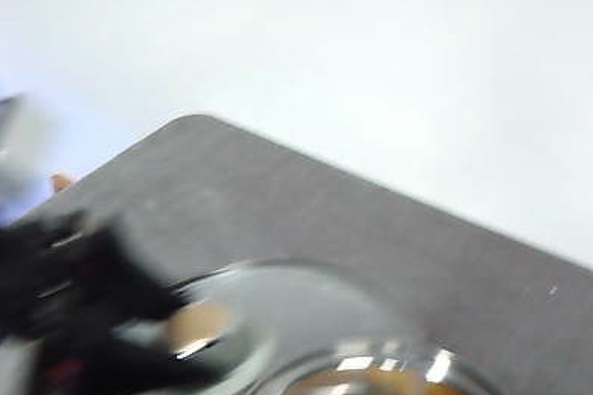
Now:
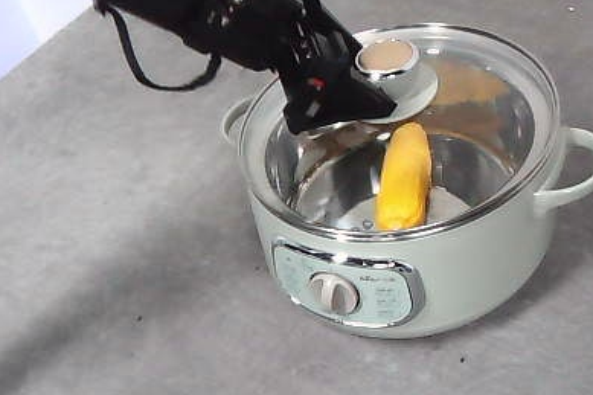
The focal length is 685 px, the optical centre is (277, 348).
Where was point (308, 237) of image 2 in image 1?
out of view
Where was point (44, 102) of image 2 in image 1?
hidden
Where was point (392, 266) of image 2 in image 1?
out of view
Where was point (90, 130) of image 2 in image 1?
hidden
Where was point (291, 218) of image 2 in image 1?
out of view
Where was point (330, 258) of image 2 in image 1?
out of view
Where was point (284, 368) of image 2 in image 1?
out of view
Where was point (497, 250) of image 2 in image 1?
out of view
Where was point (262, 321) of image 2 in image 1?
out of view
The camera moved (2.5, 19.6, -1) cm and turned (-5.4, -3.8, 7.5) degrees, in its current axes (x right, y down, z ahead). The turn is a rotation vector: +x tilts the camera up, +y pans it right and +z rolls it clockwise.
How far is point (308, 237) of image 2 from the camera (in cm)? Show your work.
Match in image 1: out of view, so can't triangulate
Depth by eye ≈ 49.7 cm
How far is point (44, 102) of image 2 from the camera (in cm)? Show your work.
Match in image 1: hidden, so can't triangulate
Depth by eye ≈ 89.8 cm
